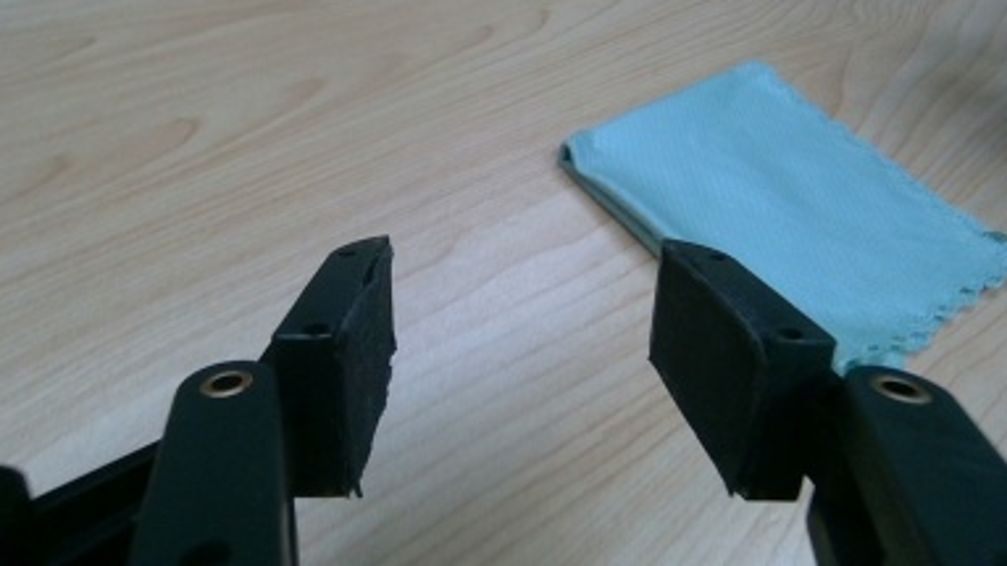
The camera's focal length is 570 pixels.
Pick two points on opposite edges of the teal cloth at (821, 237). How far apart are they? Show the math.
Real size: about 13.0 cm
Opposite edges: (639, 108), (941, 323)
Size in pixels = sqrt((941 - 639)^2 + (323 - 108)^2) = 371 px
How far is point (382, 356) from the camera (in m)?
0.091
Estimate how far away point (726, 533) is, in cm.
14.4
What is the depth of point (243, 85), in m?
0.219
